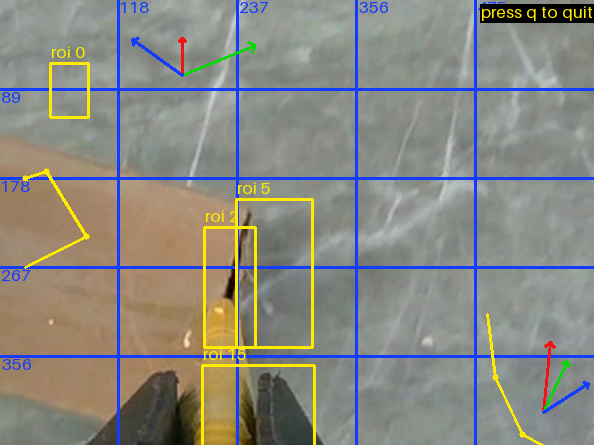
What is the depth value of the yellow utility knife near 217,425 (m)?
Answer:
0.12
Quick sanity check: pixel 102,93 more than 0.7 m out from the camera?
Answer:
No.
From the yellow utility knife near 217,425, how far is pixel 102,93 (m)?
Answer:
0.29
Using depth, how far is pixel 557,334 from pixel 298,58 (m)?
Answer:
0.18
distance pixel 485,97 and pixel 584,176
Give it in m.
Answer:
0.06
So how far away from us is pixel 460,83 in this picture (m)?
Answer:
0.41
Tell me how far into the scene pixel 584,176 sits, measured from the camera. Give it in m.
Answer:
0.41
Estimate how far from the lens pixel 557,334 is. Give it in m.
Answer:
0.39
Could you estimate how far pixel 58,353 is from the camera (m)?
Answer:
0.19
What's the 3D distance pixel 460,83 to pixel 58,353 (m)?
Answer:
0.28
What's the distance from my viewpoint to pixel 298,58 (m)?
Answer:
0.40
